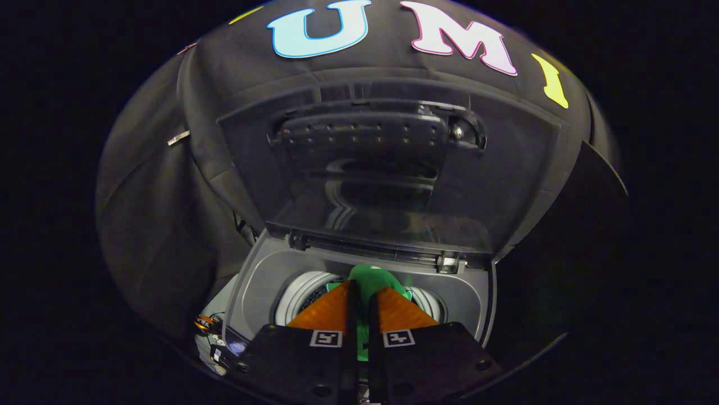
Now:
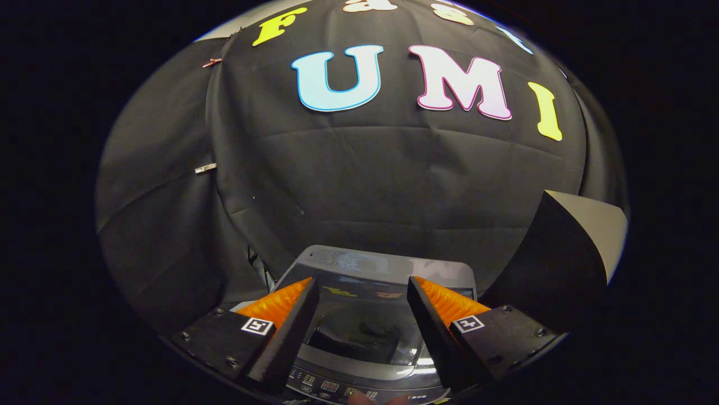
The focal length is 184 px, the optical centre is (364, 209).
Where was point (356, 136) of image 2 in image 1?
[340, 78]
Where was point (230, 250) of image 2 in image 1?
[215, 220]
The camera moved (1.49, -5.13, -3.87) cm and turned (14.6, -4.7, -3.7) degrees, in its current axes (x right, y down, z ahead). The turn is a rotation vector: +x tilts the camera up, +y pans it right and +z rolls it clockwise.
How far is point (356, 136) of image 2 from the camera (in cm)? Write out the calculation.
Match in image 1: (340, 78)
Lens distortion: too large to triangulate
Estimated depth: about 47.7 cm
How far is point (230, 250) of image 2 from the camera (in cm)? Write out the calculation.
Match in image 1: (215, 220)
Lens distortion: too large to triangulate
Estimated depth: about 75.9 cm
